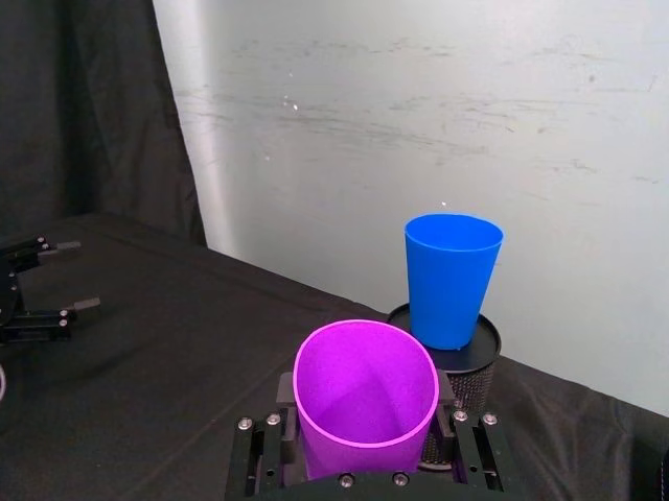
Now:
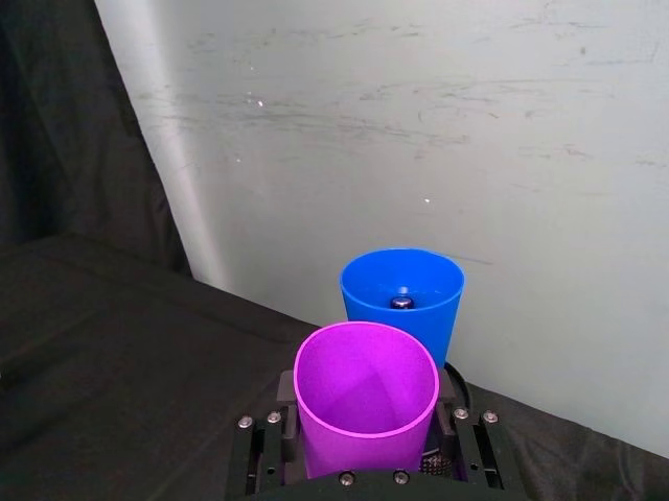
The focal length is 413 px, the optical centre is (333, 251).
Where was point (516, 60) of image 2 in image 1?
[534, 82]
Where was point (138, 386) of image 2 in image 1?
[193, 337]
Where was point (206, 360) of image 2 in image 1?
[251, 320]
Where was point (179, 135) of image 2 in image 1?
[211, 131]
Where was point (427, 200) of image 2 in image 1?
[443, 203]
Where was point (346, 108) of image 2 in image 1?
[376, 115]
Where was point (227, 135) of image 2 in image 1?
[259, 134]
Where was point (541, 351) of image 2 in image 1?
[539, 348]
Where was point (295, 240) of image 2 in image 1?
[314, 236]
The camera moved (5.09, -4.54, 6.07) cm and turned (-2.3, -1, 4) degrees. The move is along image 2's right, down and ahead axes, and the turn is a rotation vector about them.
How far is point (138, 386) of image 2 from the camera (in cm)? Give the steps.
Match in image 1: (193, 337)
Lens distortion: small
Corrected for the turn = (193, 337) rotated by (2.3, 1, -4) degrees = (208, 329)
Shift in x = 208 - 138 = 70 px
Pixels from centre = 208 - 333 = -125 px
Depth = (focal length * move right - pixels from centre * move ahead) / shift = (413 * 5.09 - (-125) * 6.07) / 70 = (2102.17 - (-758.75)) / 70 = 2860.92 / 70 = 40.9 cm
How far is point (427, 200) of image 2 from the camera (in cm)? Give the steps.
Match in image 1: (443, 203)
Lens distortion: small
Corrected for the turn = (443, 203) rotated by (2.3, 1, -4) degrees = (447, 178)
Shift in y = 178 - 200 = -22 px
Pixels from centre = 178 - 251 = -73 px
Depth = (focal length * move down - pixels from centre * move ahead) / shift = (413 * (-4.54) - (-73) * 6.07) / (-22) = (-1875.02 - (-443.11)) / (-22) = -1431.91 / (-22) = 65.1 cm
